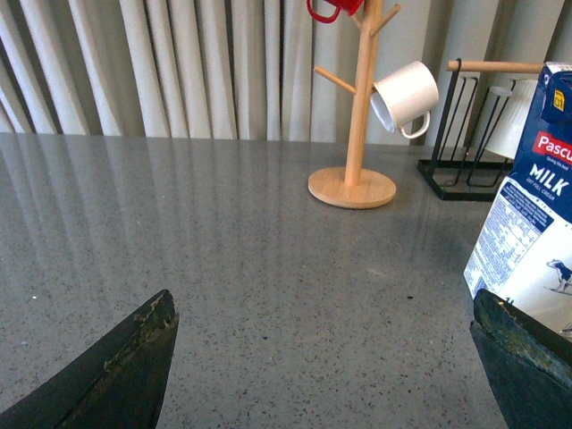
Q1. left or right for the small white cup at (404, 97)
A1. Right

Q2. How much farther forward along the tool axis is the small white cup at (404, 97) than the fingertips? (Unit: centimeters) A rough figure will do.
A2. Approx. 37 cm

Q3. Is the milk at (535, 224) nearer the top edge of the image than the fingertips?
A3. Yes

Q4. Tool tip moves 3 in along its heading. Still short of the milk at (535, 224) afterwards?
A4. Yes

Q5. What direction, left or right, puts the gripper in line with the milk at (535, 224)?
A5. Right

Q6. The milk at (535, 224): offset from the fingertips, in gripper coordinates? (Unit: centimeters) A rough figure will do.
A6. Right by 17 cm, then down by 6 cm, then forward by 14 cm

